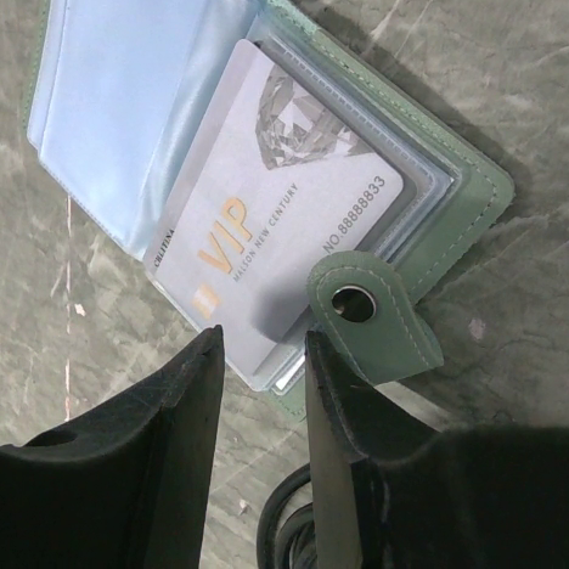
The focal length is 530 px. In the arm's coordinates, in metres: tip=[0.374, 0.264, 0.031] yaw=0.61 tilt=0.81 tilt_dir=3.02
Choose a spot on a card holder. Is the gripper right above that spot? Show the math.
Card holder: at (156, 77)
Where the gripper would land: (272, 334)
Offset right in the picture ≈ -0.042 m
Offset up in the picture ≈ 0.069 m
Picture right, in the arm's axes = (cos(yaw), sin(yaw)) = (cos(0.61), sin(0.61)) = (0.820, 0.573)
Picture up, in the arm's axes = (-sin(yaw), cos(yaw)) = (-0.573, 0.820)
Move = offset right × picture right + offset up × picture up = -0.042 × (0.820, 0.573) + 0.069 × (-0.573, 0.820) = (-0.074, 0.033) m
Goal = tip + move = (0.374, 0.264) + (-0.074, 0.033) = (0.300, 0.297) m
Length of the move = √((-0.074)² + 0.033²) = 0.081 m
Lined up (within 0.02 m)? 0.081 ≥ 0.02, so no
